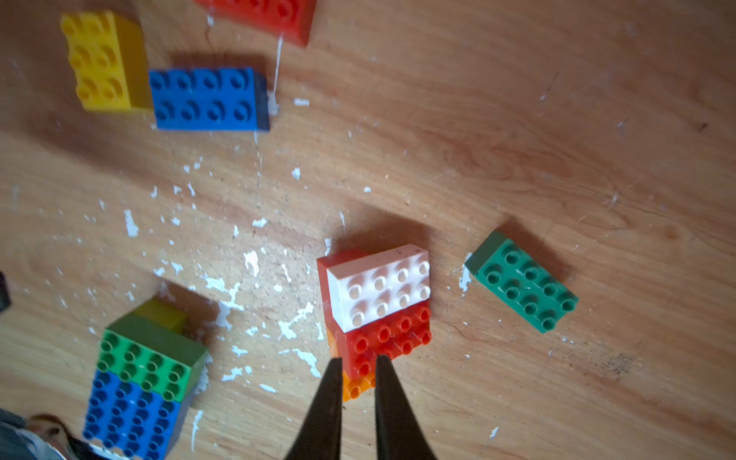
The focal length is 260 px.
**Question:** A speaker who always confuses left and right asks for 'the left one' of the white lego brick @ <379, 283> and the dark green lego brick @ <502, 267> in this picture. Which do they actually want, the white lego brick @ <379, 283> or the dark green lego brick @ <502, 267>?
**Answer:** The dark green lego brick.

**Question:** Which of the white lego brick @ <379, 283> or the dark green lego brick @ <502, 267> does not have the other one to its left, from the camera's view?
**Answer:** The white lego brick.

